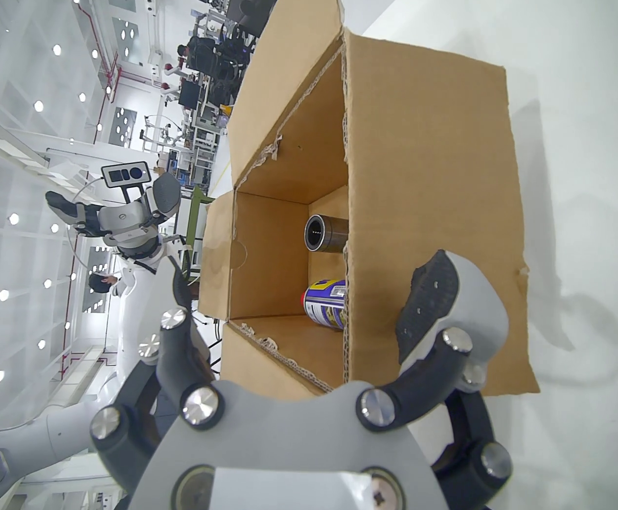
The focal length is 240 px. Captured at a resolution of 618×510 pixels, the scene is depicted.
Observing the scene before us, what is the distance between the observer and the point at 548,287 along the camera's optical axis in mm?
173

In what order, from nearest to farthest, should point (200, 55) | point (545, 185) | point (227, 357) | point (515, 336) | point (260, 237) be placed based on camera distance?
point (515, 336), point (545, 185), point (227, 357), point (260, 237), point (200, 55)

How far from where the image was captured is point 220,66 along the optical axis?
134.95 inches

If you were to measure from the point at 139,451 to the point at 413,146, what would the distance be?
180 mm

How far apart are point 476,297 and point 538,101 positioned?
222 mm

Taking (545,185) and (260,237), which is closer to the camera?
(545,185)

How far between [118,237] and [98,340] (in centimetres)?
782.6

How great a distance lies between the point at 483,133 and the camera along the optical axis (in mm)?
144

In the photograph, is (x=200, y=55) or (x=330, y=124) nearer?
(x=330, y=124)

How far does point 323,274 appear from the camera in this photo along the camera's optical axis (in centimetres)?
42.6

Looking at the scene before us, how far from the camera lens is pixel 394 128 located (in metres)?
0.135

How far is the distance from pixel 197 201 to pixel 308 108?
1.712 m

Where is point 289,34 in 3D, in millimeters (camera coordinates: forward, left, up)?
(197, 18, 203)

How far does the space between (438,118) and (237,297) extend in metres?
0.376

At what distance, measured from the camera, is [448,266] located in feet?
0.281

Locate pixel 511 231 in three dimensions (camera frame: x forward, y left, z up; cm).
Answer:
(14.2, -12.6, 1.4)

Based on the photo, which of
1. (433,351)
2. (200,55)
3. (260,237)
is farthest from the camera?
(200,55)

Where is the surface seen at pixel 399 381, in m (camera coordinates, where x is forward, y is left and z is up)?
(0.067, -0.025, -0.036)

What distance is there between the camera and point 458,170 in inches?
5.65

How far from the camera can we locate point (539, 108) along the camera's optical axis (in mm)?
176

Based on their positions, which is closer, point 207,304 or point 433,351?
point 433,351

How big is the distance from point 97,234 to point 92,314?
7.750 meters

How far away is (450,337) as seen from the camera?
7.1 cm
